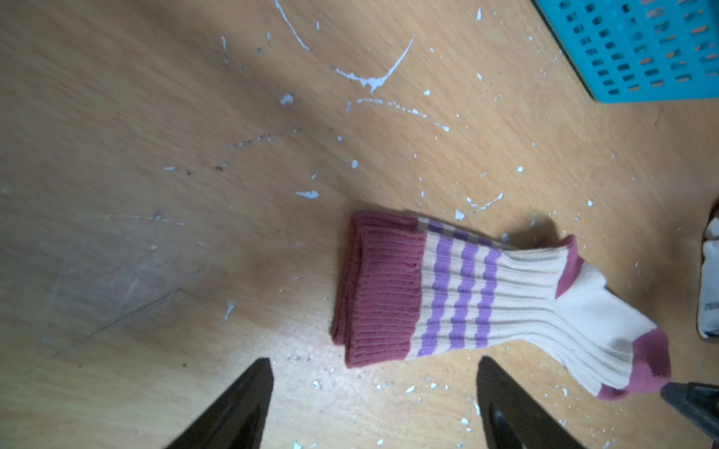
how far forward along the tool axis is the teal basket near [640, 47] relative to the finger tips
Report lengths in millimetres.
141
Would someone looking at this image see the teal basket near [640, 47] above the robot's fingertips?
yes
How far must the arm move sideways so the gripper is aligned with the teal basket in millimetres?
188 to the right
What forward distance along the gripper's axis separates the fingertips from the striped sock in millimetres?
68
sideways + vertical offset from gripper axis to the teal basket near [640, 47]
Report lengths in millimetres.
188 to the right, then 112 up
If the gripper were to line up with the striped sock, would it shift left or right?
right
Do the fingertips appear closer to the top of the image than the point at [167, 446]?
yes
